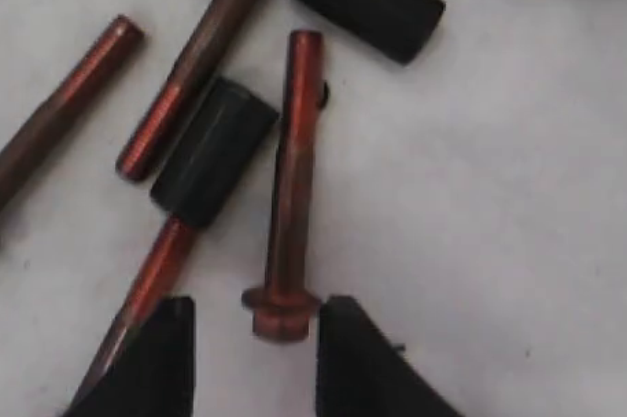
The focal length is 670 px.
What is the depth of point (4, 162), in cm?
16.5
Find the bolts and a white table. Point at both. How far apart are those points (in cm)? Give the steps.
Bolts: at (292, 168), depth ≈ 16.5 cm
White table: at (524, 248), depth ≈ 17.5 cm
Offset in the image plane ≈ 6.4 cm
Depth offset = 17.5 − 16.5 = 1.0 cm
Distance = √(offset in the image plane² + depth offset²) = √(6.4² + 1.0²) = 6.5 cm
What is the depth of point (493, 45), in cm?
17.0
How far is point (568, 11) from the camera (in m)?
0.17
